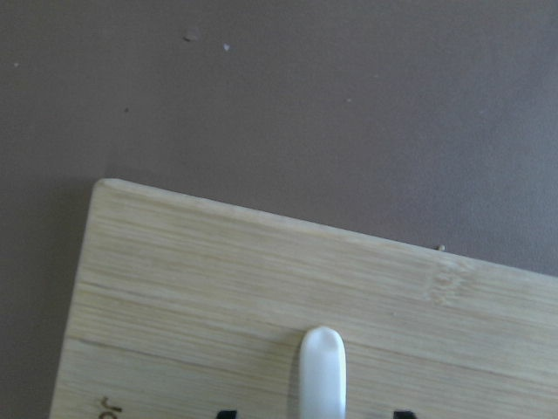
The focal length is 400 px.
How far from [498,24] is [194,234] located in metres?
0.153

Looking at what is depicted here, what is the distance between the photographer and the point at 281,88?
170 millimetres

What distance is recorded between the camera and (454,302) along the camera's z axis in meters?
0.160

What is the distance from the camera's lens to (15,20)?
167 mm

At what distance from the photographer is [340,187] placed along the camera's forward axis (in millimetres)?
174

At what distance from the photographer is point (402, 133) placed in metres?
0.172

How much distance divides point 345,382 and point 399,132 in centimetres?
10.4

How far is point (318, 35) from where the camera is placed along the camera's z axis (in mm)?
169

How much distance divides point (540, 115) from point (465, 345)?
0.336 feet

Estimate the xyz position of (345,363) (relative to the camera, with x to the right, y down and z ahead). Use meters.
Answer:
(0.026, 0.062, 0.161)

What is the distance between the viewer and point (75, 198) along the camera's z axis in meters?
0.173

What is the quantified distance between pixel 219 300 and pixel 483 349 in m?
0.108

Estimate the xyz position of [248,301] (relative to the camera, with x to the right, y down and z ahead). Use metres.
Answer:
(-0.012, 0.037, 0.159)

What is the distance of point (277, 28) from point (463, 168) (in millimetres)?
99

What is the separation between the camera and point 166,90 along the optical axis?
170mm

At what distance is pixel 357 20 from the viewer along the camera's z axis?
0.169 metres

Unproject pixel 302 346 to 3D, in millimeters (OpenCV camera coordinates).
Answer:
(9, 53, 153)

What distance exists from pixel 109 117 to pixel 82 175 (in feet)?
0.090
